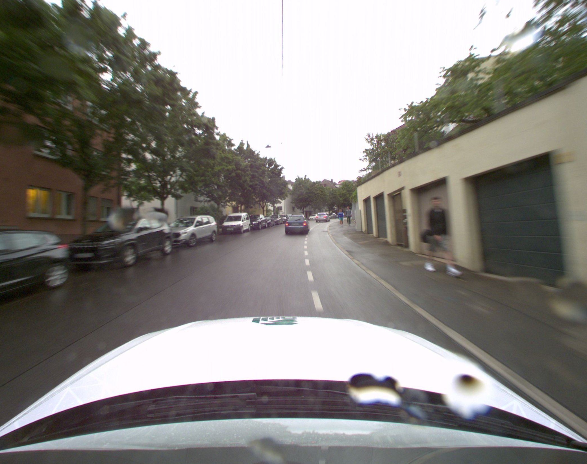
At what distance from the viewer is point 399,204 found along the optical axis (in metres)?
11.9

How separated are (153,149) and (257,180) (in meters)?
18.8

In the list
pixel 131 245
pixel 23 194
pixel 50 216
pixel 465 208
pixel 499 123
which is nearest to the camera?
pixel 499 123

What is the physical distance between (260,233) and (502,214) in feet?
54.5

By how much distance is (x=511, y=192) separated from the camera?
5.85 metres

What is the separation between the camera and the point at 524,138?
515 centimetres

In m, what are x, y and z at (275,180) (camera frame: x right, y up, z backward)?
(-2.90, 7.54, -40.24)

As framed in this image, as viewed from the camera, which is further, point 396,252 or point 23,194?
point 23,194

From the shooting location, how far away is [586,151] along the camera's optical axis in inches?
162

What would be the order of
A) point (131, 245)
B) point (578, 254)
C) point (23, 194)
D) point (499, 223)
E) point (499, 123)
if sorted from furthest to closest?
point (23, 194)
point (131, 245)
point (499, 223)
point (499, 123)
point (578, 254)

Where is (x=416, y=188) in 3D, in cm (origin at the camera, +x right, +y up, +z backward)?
(428, 152, -1000)

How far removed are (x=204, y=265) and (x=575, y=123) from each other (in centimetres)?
822

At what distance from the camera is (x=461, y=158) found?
6.98m

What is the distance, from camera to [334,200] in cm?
7866

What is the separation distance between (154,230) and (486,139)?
10.5m

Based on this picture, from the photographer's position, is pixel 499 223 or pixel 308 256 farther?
pixel 308 256

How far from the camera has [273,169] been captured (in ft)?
133

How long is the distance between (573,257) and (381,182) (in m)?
9.55

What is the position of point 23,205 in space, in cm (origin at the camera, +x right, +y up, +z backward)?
(-1185, 112, -1097)

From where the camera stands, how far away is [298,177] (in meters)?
66.1

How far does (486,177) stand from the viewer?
655cm

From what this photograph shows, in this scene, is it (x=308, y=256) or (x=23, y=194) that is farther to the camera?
(x=23, y=194)

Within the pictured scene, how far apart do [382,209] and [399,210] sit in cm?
289
